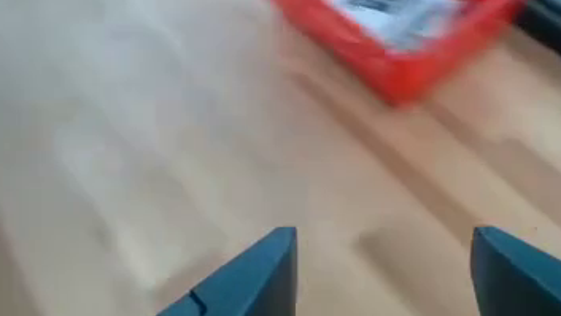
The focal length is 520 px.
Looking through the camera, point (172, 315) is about 2.8 in away.
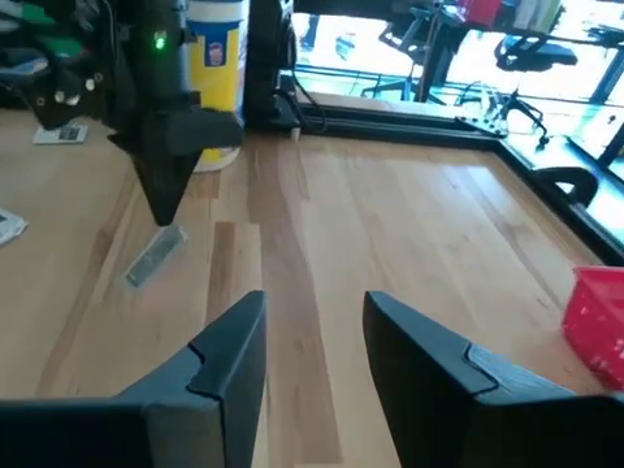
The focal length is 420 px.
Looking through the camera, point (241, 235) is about 15.5 in away.
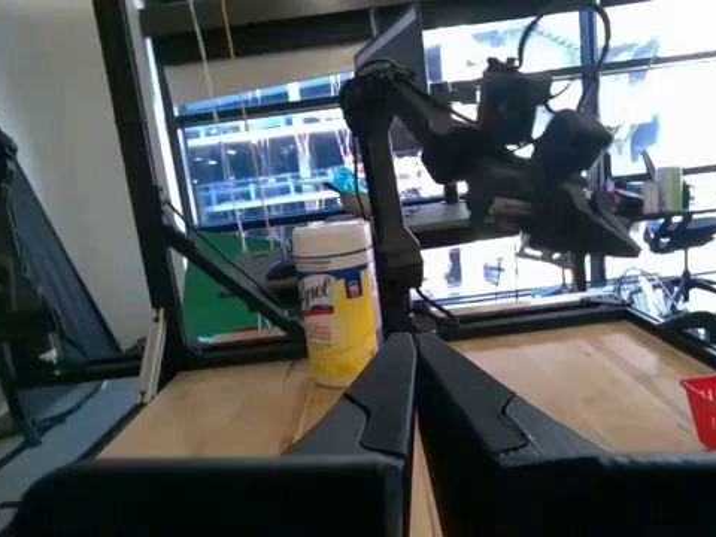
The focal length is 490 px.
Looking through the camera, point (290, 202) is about 138.2 in away.
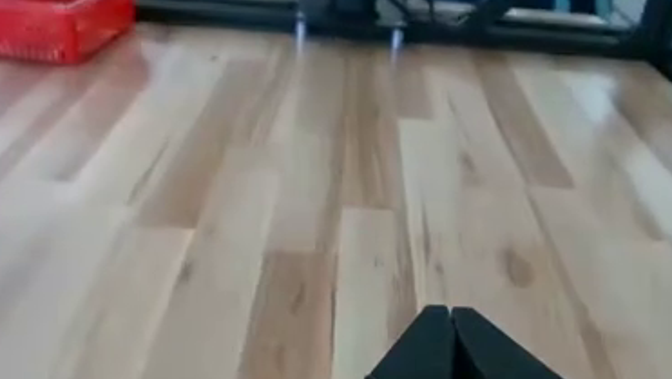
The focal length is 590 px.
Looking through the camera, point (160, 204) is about 15.5 in away.
